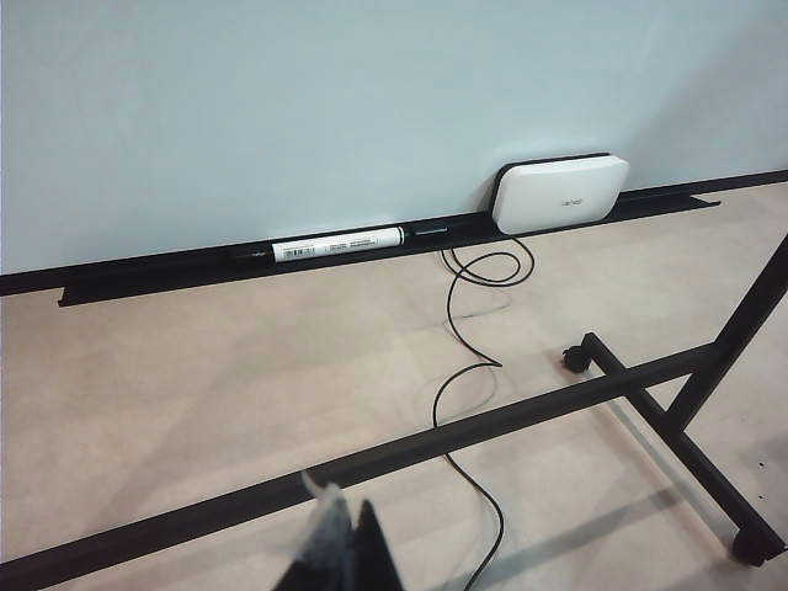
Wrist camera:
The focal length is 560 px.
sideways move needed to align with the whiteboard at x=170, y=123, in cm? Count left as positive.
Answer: +14.0
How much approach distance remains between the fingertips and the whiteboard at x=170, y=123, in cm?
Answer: 29.3
